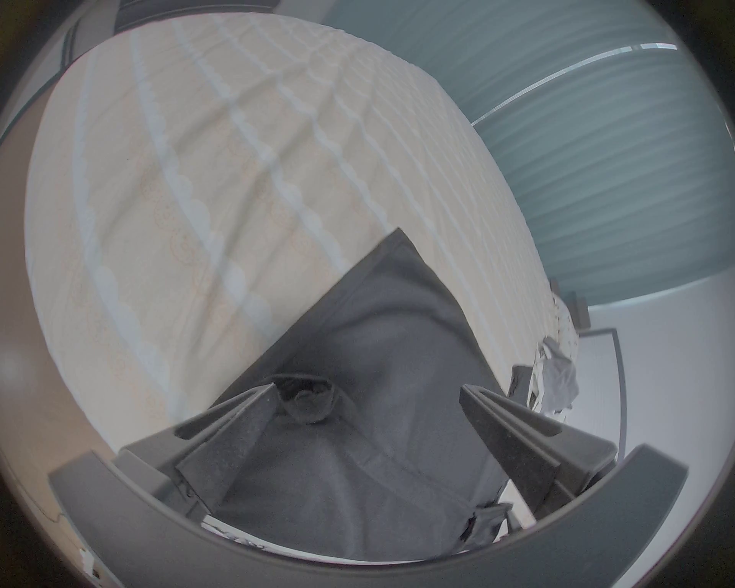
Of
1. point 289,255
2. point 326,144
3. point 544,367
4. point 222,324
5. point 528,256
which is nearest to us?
point 222,324

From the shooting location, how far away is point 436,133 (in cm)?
37.8

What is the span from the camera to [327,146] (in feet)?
0.587

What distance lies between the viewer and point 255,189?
5.16 inches

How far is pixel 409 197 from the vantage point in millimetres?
244

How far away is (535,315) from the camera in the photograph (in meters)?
0.578

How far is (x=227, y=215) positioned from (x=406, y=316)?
0.170 meters

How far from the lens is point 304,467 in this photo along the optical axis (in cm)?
10.7

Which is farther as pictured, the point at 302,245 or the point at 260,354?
the point at 302,245

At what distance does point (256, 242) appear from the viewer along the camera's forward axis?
12.8cm

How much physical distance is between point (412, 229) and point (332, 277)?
12.8cm

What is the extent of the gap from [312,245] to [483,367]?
28.4 centimetres

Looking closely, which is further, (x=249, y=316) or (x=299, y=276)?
(x=299, y=276)

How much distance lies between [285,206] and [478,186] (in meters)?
0.529

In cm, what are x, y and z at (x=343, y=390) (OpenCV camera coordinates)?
(-1.7, 7.0, 13.7)

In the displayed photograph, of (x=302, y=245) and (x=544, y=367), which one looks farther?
(x=544, y=367)

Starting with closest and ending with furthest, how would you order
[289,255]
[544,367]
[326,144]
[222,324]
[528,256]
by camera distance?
[222,324] → [289,255] → [326,144] → [544,367] → [528,256]

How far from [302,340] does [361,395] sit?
63mm

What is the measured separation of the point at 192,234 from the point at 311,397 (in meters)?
0.136

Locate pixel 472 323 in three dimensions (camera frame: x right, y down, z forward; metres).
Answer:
(0.158, 0.042, 0.273)

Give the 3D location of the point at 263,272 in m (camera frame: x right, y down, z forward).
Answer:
(-0.070, -0.015, 0.127)

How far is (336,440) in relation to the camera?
0.409ft

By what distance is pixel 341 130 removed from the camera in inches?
7.70
